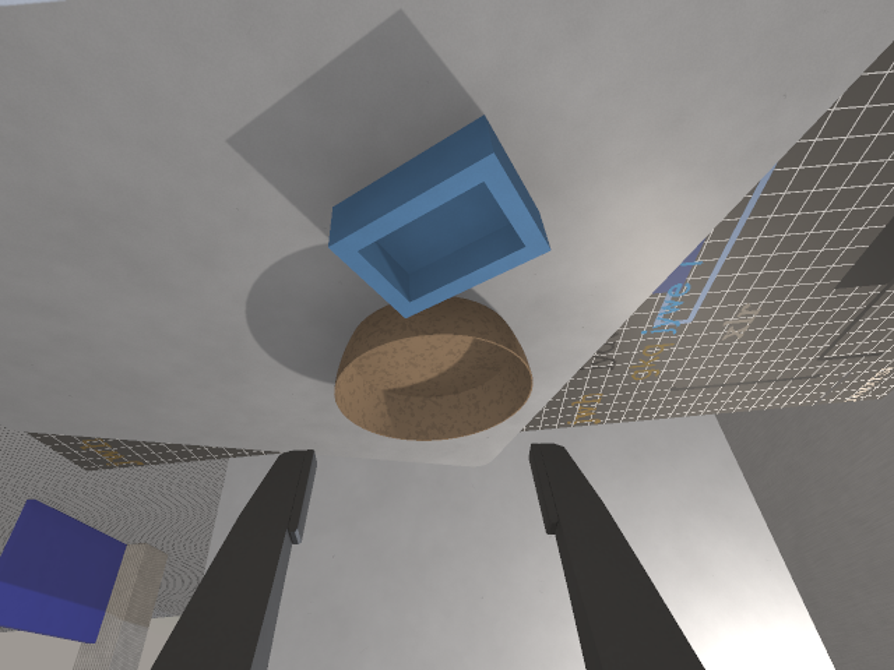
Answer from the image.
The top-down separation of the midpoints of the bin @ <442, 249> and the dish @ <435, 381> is 4.4 inches.
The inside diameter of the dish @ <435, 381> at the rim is 4.7 inches.
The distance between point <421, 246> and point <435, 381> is 5.1 inches.
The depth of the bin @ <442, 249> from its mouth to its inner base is 0.8 inches.
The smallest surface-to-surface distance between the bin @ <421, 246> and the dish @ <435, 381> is 0.3 inches.
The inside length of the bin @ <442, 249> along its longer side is 2.4 inches.
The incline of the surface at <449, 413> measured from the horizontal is 78°.
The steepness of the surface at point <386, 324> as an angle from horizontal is 79°.
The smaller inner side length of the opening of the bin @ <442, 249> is 1.6 inches.
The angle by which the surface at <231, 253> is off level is 0°.
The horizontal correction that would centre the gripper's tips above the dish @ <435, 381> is 5.8 inches.
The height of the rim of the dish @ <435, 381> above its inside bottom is 1.2 inches.
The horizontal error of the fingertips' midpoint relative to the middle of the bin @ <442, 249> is 1.5 inches.
